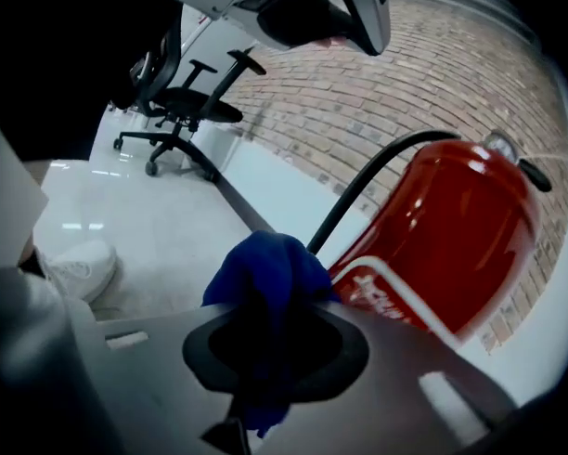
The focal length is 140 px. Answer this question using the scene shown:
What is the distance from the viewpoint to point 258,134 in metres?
0.680

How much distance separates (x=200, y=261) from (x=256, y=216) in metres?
0.320

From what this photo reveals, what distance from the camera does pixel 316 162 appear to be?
19.97 inches

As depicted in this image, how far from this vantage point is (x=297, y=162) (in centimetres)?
55.2

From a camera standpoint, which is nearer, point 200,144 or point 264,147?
point 264,147

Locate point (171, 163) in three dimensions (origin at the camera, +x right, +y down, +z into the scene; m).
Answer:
(-0.678, -0.383, 0.660)

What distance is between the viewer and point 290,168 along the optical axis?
561 millimetres

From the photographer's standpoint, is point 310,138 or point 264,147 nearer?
point 310,138

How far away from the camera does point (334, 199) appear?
468 mm

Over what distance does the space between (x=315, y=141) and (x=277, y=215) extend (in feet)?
1.116

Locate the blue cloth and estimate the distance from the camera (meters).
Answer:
(262, 268), 0.095 meters

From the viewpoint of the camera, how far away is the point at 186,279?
26.5cm

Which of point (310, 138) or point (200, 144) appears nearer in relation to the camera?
point (310, 138)

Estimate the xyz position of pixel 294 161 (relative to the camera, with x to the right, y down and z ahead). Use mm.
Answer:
(46, -281, 559)

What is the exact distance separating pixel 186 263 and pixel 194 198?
0.361 meters

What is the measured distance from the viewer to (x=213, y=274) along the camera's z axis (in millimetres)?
323

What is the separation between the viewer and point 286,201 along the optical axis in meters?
0.547

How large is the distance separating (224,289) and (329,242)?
1.368 feet
